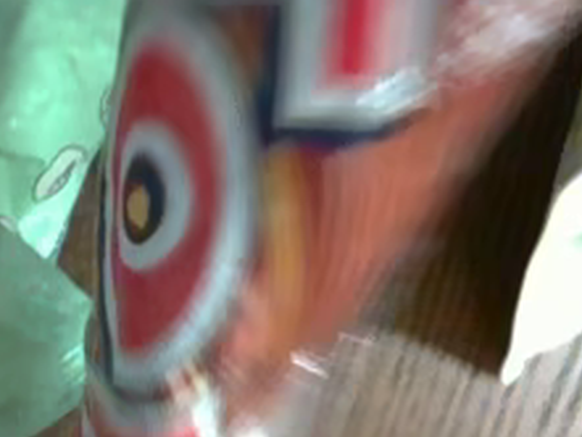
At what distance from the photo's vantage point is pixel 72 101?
132 mm

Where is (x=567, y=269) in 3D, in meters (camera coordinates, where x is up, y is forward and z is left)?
(-0.008, 0.147, -0.043)

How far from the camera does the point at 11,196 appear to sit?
127mm

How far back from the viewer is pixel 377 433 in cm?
18.0

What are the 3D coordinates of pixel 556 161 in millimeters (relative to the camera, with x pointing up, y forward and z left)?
(12, 196, -56)

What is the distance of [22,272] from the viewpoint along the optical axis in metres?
0.126

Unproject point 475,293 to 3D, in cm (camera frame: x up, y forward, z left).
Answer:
(-1.6, 18.9, -3.7)

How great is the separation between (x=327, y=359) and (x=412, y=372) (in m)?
0.018

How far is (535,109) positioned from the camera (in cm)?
19.6

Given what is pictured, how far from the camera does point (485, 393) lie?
187 millimetres

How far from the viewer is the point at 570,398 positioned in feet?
0.631

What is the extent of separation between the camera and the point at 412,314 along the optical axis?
0.184m

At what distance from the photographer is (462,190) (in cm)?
19.0
